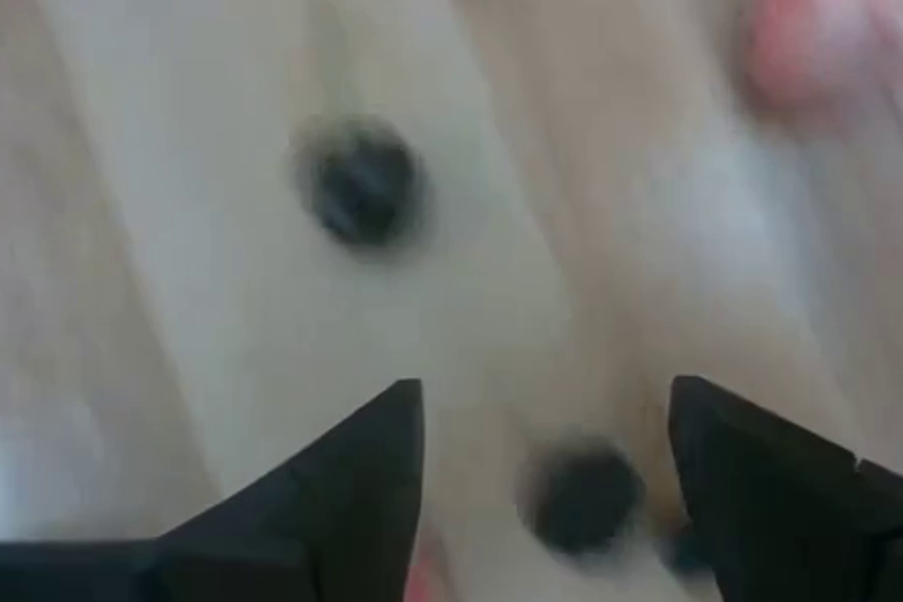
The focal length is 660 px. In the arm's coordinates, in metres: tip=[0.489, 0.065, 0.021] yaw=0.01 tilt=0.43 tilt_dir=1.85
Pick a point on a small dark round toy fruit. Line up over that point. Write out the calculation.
Small dark round toy fruit: pixel (358, 161)
Where the gripper would land: (551, 383)
Error right in the picture ≈ -0.040 m
Error up in the picture ≈ 0.045 m
Picture right, in the arm's axes = (cos(yaw), sin(yaw)) = (cos(0.01), sin(0.01)) = (1.000, 0.010)
Picture up, in the arm's axes = (-sin(yaw), cos(yaw)) = (-0.010, 1.000)
Move = error right * picture right + error up * picture up = -0.040 * (1.000, 0.010) + 0.045 * (-0.010, 1.000) = (-0.040, 0.045) m
New position = tip + move = (0.489, 0.065) + (-0.040, 0.045) = (0.449, 0.110) m
Distance to move = sqrt((-0.040)^2 + 0.045^2) = 0.060 m
Lined up before the move (within 0.02 m)? 0.060 >= 0.02, so no
